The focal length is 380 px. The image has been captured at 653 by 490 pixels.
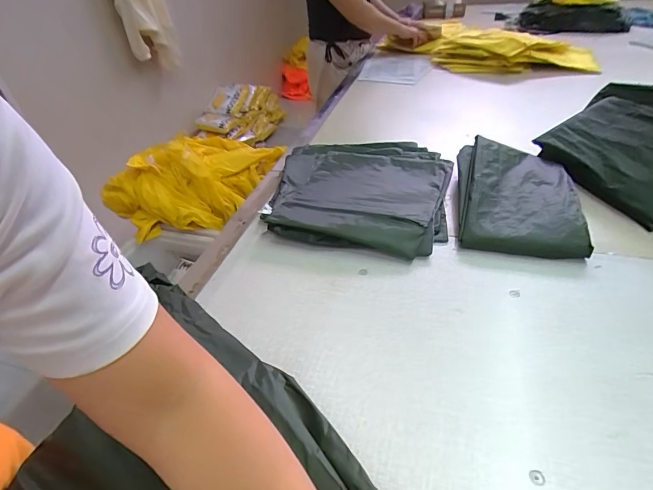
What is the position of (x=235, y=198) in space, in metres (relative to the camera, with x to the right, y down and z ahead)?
(-0.353, -0.179, 1.464)

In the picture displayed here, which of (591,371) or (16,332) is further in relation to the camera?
(591,371)

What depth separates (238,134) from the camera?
2.21 m

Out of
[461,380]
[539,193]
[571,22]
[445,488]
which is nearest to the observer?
[445,488]

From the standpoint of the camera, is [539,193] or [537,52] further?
[537,52]

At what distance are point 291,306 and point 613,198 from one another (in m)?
0.59

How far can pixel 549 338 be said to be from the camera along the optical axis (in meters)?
0.47

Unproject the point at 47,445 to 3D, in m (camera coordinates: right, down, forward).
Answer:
(-0.303, 0.218, 0.409)

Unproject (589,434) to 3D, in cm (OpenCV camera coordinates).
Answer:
(26.7, 19.3, 38.3)

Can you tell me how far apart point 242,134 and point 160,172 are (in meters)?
0.91

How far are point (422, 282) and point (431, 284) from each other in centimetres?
1.3

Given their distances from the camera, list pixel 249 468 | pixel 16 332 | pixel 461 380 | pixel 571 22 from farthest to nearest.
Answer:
pixel 571 22 → pixel 461 380 → pixel 249 468 → pixel 16 332

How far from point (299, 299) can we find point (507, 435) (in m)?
0.31

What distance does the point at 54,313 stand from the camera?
21.1 centimetres

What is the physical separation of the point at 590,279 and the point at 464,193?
0.765ft

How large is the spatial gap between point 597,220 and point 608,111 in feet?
0.94

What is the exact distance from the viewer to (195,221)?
1.36 m

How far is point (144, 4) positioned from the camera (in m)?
1.85

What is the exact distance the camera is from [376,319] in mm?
515

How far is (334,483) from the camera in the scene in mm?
329

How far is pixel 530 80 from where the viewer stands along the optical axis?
127.1 centimetres

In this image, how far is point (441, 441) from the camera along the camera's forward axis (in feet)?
1.27

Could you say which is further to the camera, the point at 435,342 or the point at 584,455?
the point at 435,342
